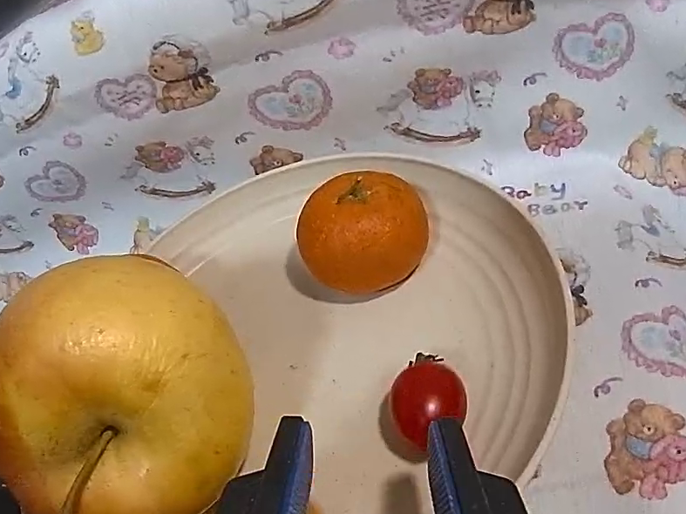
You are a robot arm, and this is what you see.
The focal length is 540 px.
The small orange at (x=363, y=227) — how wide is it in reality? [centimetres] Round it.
roughly 5 centimeters
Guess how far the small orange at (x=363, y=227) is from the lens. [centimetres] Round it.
Around 19 centimeters.
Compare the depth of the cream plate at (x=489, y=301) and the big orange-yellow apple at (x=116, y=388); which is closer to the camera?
The closer one is the big orange-yellow apple.
